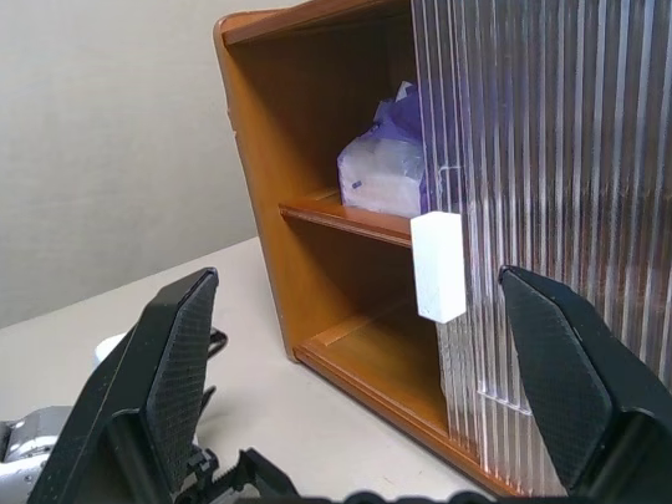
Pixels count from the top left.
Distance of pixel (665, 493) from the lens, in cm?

Around 6.6 cm.

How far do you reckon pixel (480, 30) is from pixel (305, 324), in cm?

I'd say 32.5 cm.

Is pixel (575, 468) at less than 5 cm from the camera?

nope

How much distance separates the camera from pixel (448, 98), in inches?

Somewhere near 9.4 in.

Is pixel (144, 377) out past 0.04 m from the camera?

yep

